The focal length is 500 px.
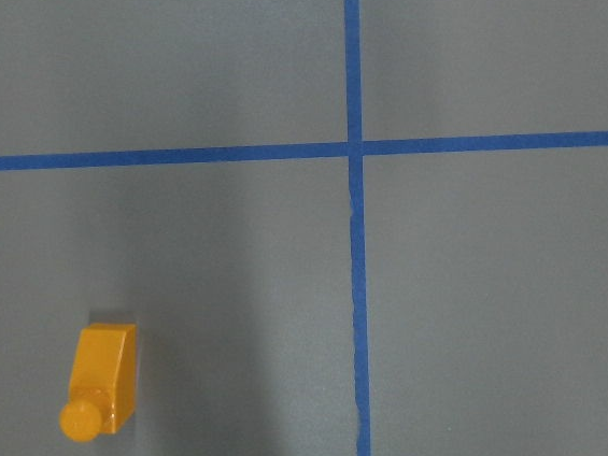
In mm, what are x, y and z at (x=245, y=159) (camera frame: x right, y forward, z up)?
(-40, 343, 47)

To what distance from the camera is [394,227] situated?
34.5 cm

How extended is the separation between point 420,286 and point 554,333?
0.327ft

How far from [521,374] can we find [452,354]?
51mm

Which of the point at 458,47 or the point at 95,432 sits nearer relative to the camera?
the point at 95,432

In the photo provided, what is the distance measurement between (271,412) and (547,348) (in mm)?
199

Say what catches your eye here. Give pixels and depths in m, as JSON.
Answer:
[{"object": "small glossy orange trapezoid brick", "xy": [103, 380], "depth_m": 0.318}]

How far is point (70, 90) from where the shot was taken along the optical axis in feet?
1.117

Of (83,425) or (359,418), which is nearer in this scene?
(83,425)

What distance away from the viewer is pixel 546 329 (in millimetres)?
350

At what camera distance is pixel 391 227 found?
345 mm

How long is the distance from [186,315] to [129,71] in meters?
0.174

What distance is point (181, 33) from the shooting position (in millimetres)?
337

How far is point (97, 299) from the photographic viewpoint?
350 mm

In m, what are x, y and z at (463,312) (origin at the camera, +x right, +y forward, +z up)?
(0.111, 0.349, -0.059)

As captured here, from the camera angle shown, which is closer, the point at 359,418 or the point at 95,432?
the point at 95,432

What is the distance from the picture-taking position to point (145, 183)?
34.5 cm

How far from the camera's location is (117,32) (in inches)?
13.28
